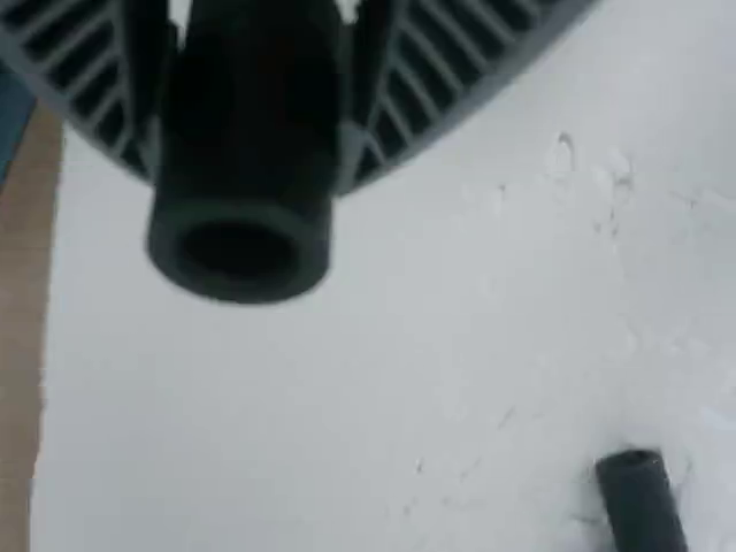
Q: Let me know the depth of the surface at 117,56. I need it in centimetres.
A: approximately 7.0 centimetres
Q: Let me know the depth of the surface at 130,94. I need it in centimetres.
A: approximately 7.5 centimetres
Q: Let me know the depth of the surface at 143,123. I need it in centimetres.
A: approximately 8.0 centimetres
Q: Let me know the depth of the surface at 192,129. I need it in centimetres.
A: approximately 7.5 centimetres
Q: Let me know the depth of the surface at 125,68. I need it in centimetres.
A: approximately 7.2 centimetres
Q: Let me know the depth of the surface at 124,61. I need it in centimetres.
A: approximately 7.1 centimetres
